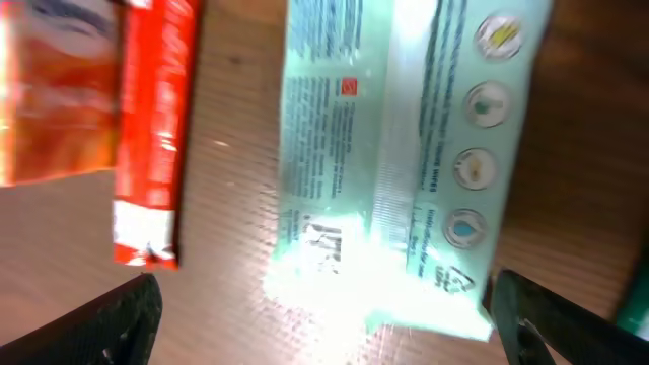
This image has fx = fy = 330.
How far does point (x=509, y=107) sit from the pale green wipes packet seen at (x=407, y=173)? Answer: 3.4 centimeters
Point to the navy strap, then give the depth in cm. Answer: Not in this picture
